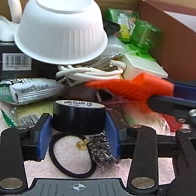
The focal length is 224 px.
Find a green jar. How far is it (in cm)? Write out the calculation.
Pixel: (146, 35)
Opposite edges: (139, 48), (150, 23)
Span in pixels = √((150 − 139)² + (48 − 23)²) = 27 px
Real span ≈ 4.2 cm
Depth = focal length × real span ÷ span in pixels = 224 × 4.2 ÷ 27 = 34.8 cm
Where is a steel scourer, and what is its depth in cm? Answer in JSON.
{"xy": [100, 150], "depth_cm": 20.3}
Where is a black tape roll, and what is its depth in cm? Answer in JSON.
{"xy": [78, 115], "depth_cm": 12.7}
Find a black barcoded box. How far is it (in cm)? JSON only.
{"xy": [5, 60], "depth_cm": 26.3}
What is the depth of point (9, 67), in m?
0.266
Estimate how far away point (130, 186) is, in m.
0.060
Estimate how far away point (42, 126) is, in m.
0.111
